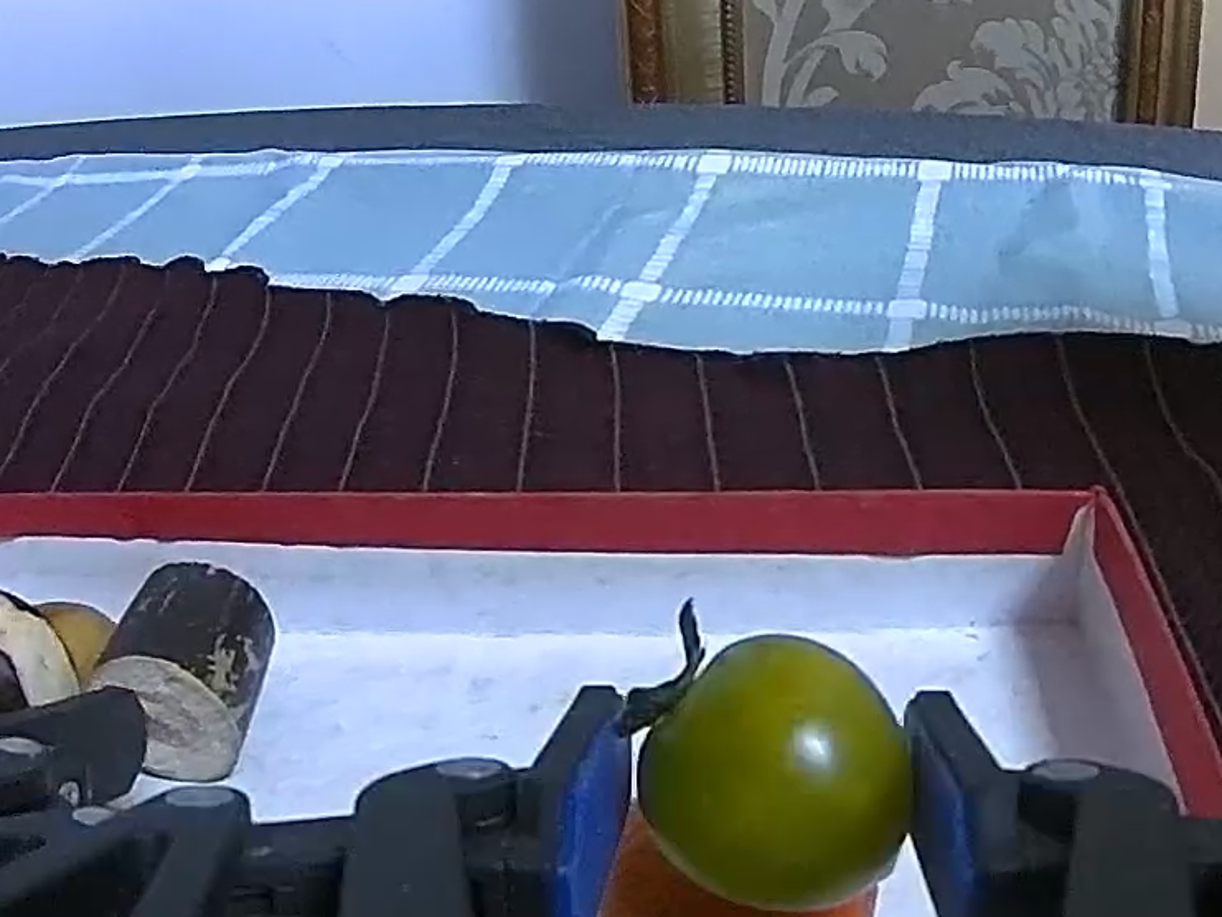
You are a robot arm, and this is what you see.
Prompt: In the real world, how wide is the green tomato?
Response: 2.8 centimeters.

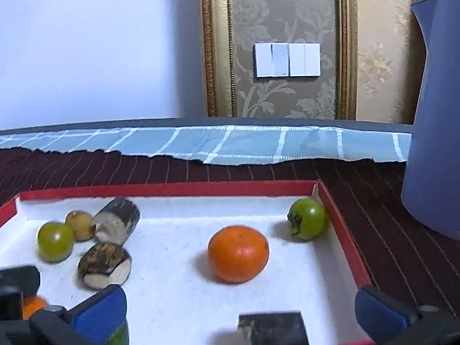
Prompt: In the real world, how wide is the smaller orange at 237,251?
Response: 4.2 centimeters.

